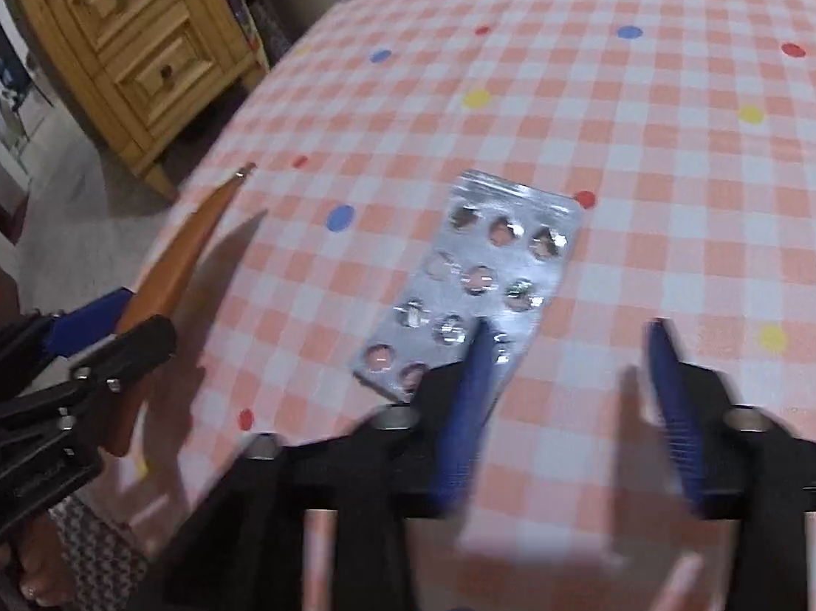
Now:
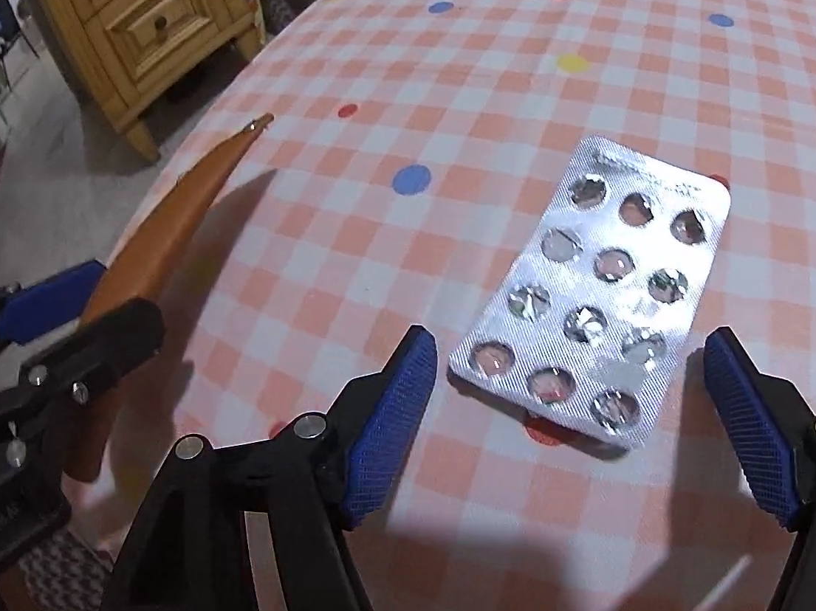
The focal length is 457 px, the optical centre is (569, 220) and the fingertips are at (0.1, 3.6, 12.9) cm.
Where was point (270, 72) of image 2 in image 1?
[245, 130]
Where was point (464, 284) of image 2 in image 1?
[368, 300]
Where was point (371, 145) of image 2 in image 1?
[313, 191]
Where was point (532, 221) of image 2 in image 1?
[422, 246]
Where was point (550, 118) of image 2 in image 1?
[449, 154]
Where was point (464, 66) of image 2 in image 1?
[389, 113]
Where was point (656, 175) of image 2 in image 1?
[523, 198]
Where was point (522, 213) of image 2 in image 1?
[416, 240]
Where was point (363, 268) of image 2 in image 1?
[302, 292]
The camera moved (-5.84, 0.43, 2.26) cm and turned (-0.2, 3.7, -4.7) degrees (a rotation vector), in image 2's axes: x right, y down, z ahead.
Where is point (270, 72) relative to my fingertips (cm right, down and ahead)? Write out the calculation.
Match in image 1: (245, 130)
Lens distortion: too large to triangulate
Estimated depth: about 21.0 cm
Right of the camera: about -17.1 cm
Down from the camera: about -8.5 cm
Offset = (right, down, depth) - fingertips = (-17.1, -8.5, 21.0) - (0.1, 3.6, 12.9) = (-17.2, -12.1, 8.1) cm
Between the fingers? no
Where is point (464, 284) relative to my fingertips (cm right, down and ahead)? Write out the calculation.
Match in image 1: (368, 300)
Lens distortion: too large to triangulate
Estimated depth: about 13.4 cm
Right of the camera = (x - centre x) * depth / focal length = (464 - 569) * 13.4 / 457 = -3.1 cm
Down from the camera = (y - centre y) * depth / focal length = (284 - 220) * 13.4 / 457 = 1.9 cm
Offset = (right, down, depth) - fingertips = (-3.1, 1.9, 13.4) - (0.1, 3.6, 12.9) = (-3.2, -1.7, 0.5) cm
Between the fingers? maybe
